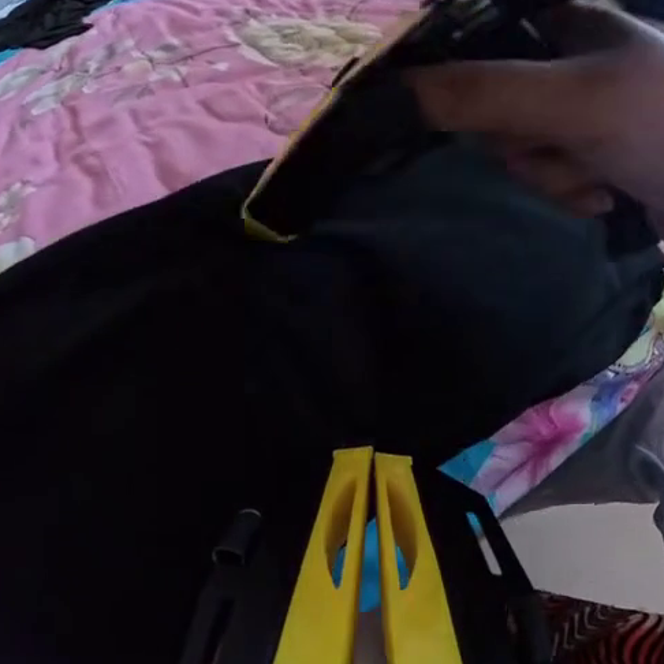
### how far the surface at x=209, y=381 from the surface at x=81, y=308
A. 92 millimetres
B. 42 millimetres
A. 92 millimetres

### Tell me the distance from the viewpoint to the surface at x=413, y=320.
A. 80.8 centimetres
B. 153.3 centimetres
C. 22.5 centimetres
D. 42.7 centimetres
C. 22.5 centimetres

